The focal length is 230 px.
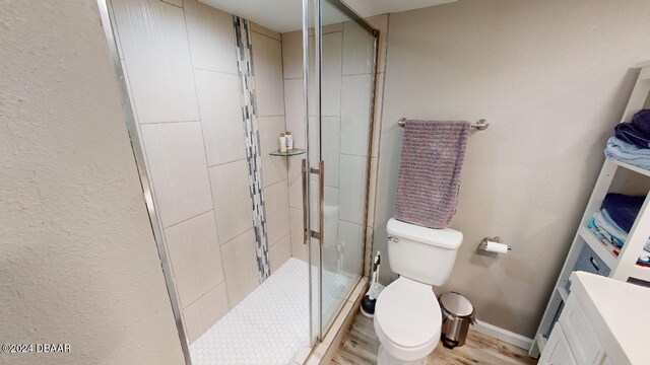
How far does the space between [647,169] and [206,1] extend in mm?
2097

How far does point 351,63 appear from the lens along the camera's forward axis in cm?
142

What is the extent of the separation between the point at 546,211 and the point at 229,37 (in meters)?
2.10

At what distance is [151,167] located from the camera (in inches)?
46.2

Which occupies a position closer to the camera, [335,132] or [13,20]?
[13,20]

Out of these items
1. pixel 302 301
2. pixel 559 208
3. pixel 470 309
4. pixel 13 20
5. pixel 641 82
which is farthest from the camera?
pixel 302 301

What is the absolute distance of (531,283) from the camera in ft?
4.56

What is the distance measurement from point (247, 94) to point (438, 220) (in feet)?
4.96

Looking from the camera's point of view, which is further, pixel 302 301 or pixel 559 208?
pixel 302 301

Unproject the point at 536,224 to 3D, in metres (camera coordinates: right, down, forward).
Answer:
(1.19, 0.24, 1.31)

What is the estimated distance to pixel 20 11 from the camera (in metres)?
0.29

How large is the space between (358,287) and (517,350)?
1063 millimetres

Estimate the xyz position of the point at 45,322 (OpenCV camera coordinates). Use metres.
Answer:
(-0.40, 0.20, 0.33)

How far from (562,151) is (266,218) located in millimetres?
1931

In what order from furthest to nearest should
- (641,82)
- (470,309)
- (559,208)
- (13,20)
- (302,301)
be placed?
(302,301) > (470,309) > (559,208) > (641,82) > (13,20)

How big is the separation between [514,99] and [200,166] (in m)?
1.79

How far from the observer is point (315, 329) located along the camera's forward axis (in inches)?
55.1

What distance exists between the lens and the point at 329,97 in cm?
124

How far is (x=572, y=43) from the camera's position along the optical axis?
108 centimetres

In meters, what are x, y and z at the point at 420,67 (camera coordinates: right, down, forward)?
(0.58, -0.69, 1.40)

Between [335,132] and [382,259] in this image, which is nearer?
[335,132]

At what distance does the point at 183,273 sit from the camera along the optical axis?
1.38 meters

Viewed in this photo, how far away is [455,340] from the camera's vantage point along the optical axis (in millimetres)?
1487
